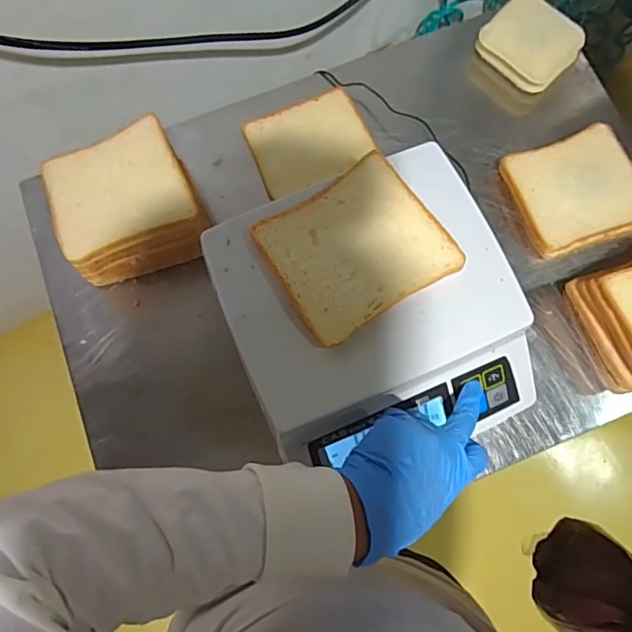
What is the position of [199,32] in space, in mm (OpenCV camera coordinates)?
(-189, -459, 823)

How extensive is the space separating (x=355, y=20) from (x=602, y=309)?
0.796m

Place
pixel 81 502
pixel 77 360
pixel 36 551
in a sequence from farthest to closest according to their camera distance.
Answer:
1. pixel 77 360
2. pixel 81 502
3. pixel 36 551

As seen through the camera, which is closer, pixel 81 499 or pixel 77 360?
pixel 81 499

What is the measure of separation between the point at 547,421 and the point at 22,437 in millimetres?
1754

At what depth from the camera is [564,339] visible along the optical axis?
0.553m

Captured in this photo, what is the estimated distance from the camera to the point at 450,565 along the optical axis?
1302 millimetres

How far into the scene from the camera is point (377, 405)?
1.465 feet

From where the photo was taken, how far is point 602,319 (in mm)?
503

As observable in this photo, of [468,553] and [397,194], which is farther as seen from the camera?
[468,553]

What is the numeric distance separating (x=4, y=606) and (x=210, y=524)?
10.4cm

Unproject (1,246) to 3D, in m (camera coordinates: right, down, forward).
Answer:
(-0.797, -0.177, 1.291)

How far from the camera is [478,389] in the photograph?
0.450 meters

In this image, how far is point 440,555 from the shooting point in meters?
1.303

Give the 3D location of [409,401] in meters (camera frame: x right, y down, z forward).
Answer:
(0.083, 0.075, 0.449)

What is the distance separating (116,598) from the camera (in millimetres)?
267

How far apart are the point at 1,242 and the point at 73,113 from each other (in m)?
0.585

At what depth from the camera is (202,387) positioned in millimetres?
551

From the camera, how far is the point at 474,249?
1.406ft

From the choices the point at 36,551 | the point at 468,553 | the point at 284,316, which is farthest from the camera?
the point at 468,553

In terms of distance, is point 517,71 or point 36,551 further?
point 517,71

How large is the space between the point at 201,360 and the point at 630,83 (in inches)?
62.85

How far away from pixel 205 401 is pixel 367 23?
863 millimetres
